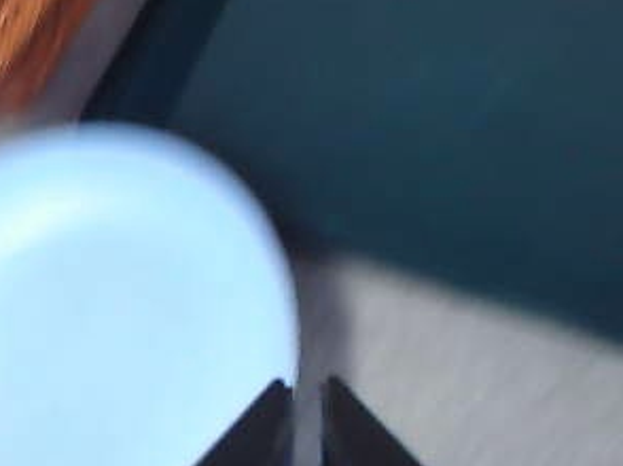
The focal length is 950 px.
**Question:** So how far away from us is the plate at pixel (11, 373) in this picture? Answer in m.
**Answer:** approximately 0.364 m

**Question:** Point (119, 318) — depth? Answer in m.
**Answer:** approximately 0.360 m

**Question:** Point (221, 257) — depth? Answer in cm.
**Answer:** approximately 35.2 cm

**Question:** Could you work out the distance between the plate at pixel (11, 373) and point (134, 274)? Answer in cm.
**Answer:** approximately 5.9 cm

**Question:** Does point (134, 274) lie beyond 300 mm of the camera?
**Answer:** yes

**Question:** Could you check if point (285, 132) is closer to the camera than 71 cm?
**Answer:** yes

